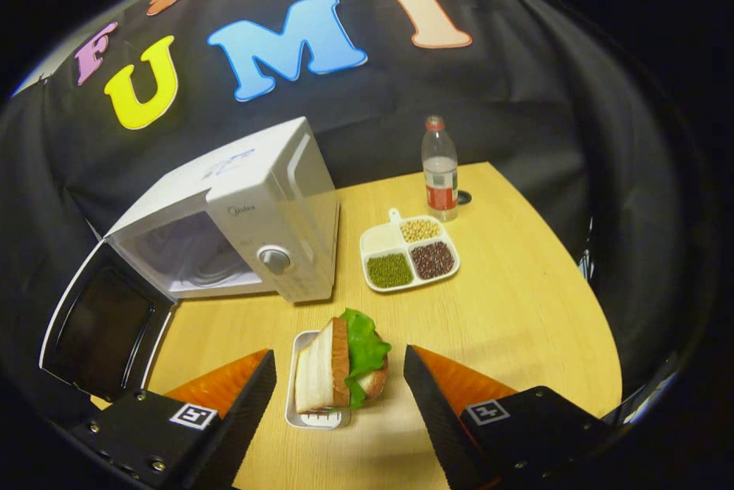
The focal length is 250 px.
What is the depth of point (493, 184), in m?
0.492
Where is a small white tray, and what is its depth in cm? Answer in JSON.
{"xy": [310, 418], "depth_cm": 24.0}
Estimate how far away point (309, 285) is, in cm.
36.2
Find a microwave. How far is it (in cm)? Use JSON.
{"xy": [233, 218], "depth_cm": 26.4}
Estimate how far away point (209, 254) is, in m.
0.514
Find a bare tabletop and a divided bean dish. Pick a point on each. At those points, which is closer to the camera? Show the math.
Bare tabletop: at (523, 320), depth: about 25.5 cm
Divided bean dish: at (409, 255), depth: about 39.0 cm
Depths: 25.5 < 39.0
Closer: bare tabletop
